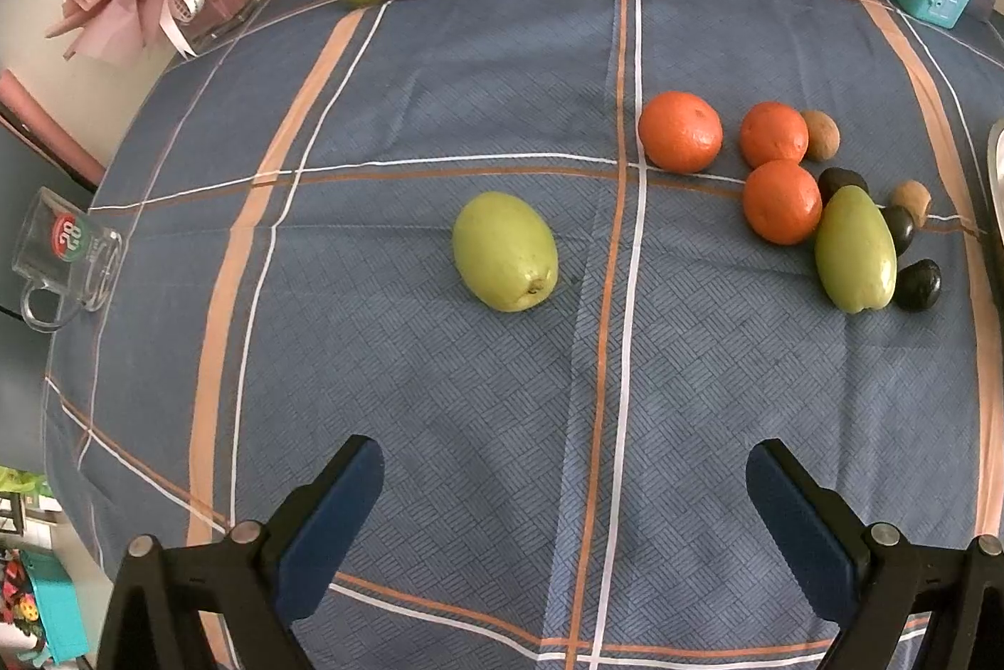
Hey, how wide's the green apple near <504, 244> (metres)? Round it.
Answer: 0.04 metres
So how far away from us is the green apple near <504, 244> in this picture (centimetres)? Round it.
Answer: 15 centimetres
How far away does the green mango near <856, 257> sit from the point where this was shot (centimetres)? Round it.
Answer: 14 centimetres
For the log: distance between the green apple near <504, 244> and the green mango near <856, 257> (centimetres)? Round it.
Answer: 13 centimetres
